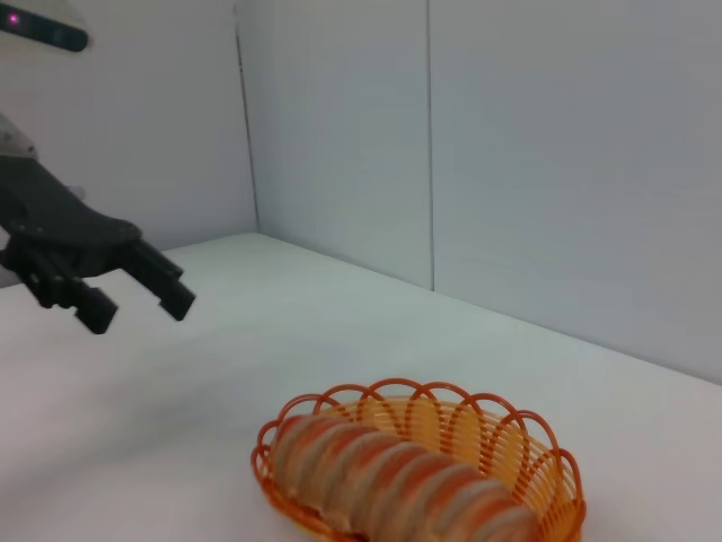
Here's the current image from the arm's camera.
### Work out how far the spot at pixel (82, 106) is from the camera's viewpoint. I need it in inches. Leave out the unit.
36.2

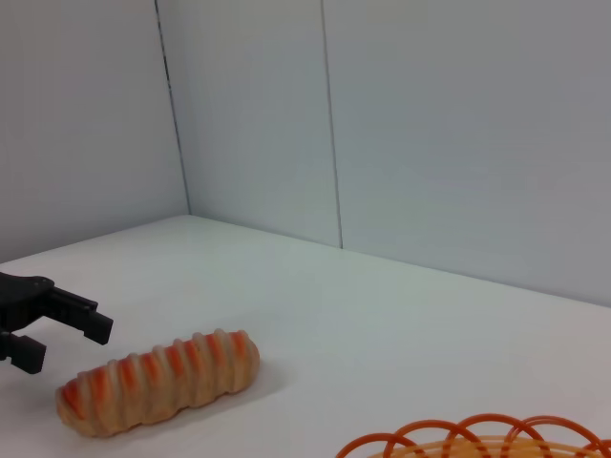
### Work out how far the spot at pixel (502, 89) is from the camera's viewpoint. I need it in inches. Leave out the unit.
21.2

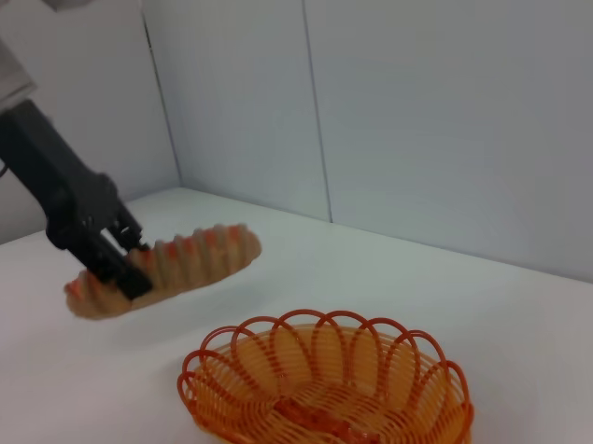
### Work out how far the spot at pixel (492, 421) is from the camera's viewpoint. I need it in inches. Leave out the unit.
14.1

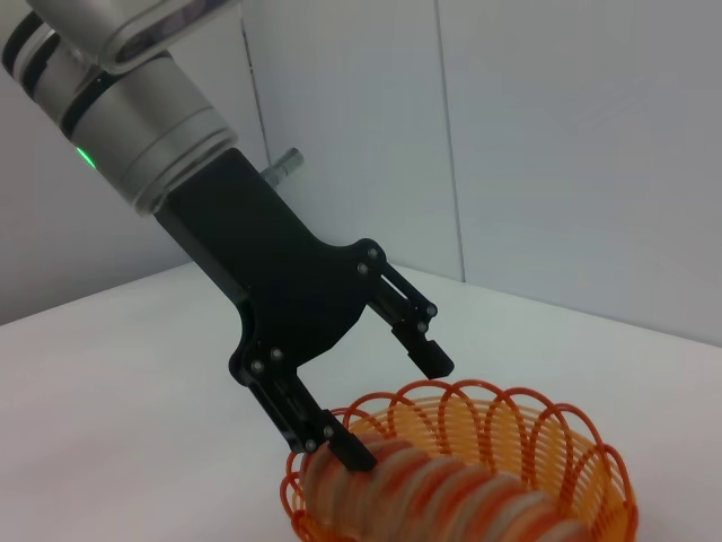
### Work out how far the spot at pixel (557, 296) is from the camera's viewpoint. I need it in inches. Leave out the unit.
25.0

